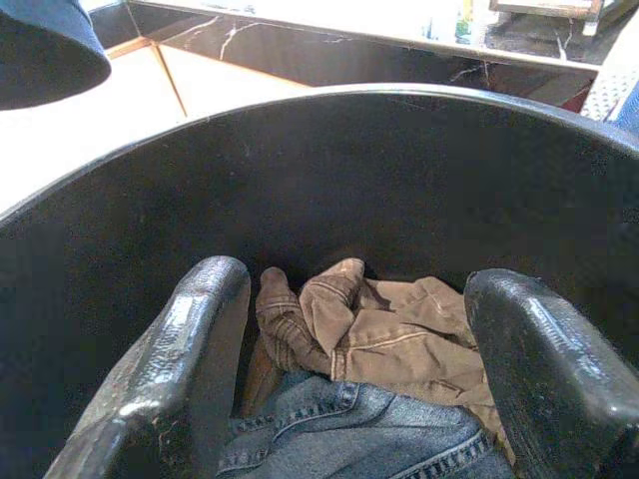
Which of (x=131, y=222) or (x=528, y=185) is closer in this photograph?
(x=528, y=185)

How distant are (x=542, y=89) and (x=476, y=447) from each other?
0.34 m

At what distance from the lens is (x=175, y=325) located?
6.7 centimetres

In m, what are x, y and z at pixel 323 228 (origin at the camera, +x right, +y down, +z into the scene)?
(-0.001, -0.007, 0.304)

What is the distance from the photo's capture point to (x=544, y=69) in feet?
1.29

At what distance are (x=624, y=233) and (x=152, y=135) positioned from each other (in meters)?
0.24

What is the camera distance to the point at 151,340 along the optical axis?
6.5 centimetres

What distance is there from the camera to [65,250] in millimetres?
228

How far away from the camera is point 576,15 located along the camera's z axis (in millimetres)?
410

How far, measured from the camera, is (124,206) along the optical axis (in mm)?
245

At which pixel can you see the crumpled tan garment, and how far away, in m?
(399, 324), 0.277 m

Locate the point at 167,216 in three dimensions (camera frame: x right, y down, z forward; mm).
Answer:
(-102, -14, 264)

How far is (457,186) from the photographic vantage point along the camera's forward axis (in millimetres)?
235

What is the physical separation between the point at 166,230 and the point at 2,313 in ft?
0.32

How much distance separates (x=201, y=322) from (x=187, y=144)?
0.674 feet

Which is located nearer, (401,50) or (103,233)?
(103,233)

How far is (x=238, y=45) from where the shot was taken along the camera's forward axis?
2.450 ft

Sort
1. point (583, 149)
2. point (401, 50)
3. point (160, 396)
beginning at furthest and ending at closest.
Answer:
point (401, 50) → point (583, 149) → point (160, 396)
